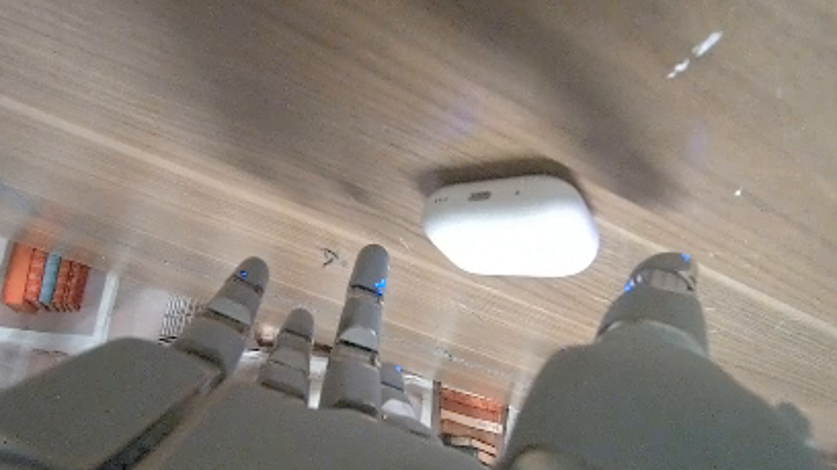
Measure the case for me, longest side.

Approx. 5.9 centimeters.

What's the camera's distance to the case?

Approx. 15.1 centimeters.

